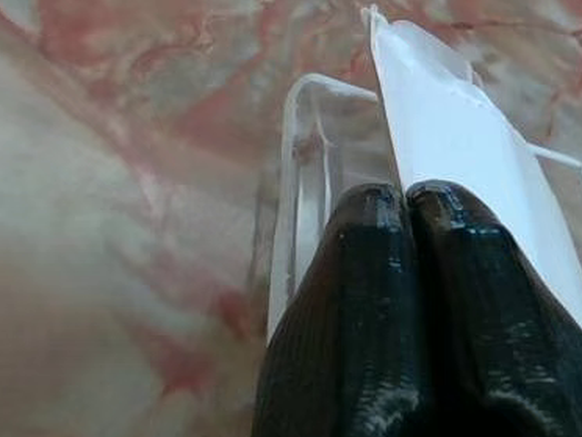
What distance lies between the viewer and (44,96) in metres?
0.168

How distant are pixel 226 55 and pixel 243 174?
4.8 cm

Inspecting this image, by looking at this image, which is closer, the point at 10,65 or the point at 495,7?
the point at 10,65

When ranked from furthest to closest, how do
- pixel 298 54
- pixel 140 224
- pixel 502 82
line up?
pixel 502 82
pixel 298 54
pixel 140 224

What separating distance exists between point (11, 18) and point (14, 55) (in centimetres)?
1.5

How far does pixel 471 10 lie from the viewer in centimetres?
28.2

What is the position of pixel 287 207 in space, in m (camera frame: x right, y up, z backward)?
(-0.001, 0.003, -0.174)

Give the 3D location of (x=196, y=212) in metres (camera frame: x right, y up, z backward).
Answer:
(-0.023, 0.002, -0.163)

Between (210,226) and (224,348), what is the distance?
0.031m

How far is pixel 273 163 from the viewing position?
18.2 centimetres

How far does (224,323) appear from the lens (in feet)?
0.490

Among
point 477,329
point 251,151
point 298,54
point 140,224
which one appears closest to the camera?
point 477,329

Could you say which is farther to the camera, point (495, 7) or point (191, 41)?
point (495, 7)

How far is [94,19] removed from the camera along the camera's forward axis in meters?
0.191

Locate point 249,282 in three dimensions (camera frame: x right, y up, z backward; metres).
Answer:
(-0.010, -0.015, -0.158)

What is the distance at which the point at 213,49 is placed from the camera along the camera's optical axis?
0.661ft

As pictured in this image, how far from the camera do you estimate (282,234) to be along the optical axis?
0.169m

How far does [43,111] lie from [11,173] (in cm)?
2.1

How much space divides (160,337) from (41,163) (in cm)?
5.1

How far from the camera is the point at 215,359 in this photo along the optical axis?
0.473ft

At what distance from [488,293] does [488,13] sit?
0.254 meters

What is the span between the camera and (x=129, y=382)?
134 millimetres

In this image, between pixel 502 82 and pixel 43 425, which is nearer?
pixel 43 425
